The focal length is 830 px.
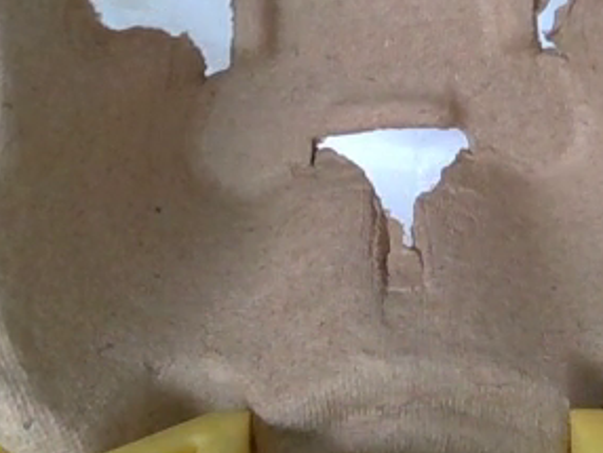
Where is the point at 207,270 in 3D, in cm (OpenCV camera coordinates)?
(-1.1, 0.5, 10.0)

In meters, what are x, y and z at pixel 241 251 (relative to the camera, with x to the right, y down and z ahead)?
(-0.007, 0.003, 0.101)

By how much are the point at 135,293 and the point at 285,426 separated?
0.022 m

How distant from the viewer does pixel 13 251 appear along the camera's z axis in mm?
86

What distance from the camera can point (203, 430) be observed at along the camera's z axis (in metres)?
0.088

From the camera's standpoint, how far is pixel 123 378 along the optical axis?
9.3cm

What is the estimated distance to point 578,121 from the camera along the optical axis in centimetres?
10.3

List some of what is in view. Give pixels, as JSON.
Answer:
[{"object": "brown moulded-pulp cup carrier", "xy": [407, 47]}]

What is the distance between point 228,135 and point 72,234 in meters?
0.026

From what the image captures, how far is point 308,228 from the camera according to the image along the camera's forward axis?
102 millimetres

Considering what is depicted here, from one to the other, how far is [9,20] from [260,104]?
0.037m

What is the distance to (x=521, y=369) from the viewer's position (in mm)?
88

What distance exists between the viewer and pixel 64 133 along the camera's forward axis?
0.090 m

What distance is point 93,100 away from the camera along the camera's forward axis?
9.4cm

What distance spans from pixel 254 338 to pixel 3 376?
25 millimetres
